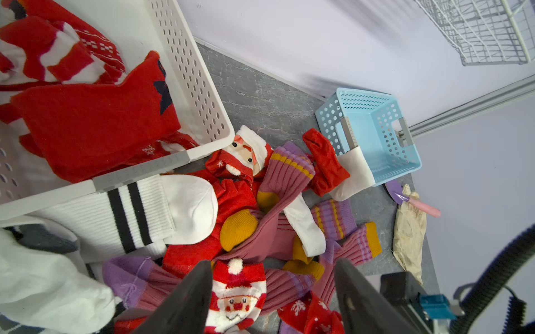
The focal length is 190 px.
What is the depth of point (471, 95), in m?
0.574
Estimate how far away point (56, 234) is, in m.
0.165
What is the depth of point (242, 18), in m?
0.346
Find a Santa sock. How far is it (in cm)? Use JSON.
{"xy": [236, 291], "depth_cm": 23.6}
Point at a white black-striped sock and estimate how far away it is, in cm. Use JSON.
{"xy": [129, 214], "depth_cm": 21.3}
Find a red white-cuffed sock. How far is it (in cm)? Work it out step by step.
Position in the image: (327, 165)
Edges: (302, 138), (333, 189)
Size in the image = √((333 − 302)² + (189 − 138)²) = 60 px
True size ≈ 11.0 cm
Distance from the camera = focal length × true size ÷ size in the image = 190 × 11.0 ÷ 60 = 34.8 cm
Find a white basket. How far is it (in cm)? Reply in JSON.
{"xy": [202, 86], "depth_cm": 25.6}
